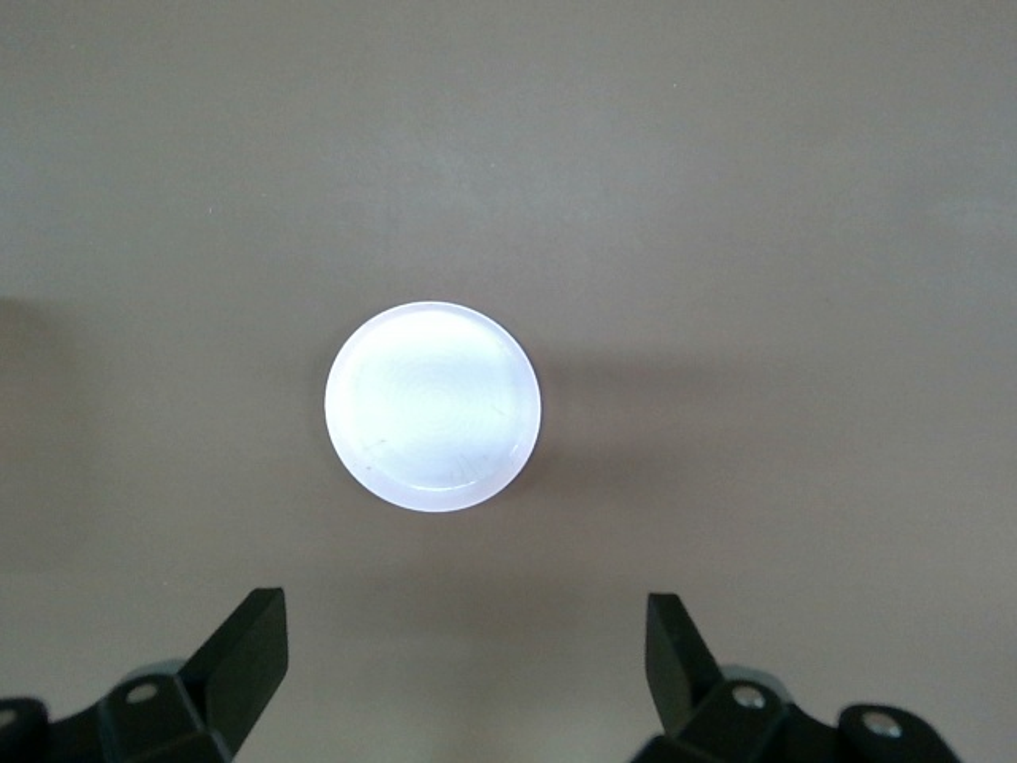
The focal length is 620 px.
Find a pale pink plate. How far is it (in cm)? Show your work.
Position in the image: (433, 406)
Endpoints: (324, 407), (541, 407)
Span in the image = 541 − 324 = 217 px
True span ≈ 18.5 cm
Distance = focal length × true span ÷ span in the image = 620 × 18.5 ÷ 217 = 52.9 cm
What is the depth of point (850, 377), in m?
0.530
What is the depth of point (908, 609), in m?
0.563
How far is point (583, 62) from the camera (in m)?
0.486
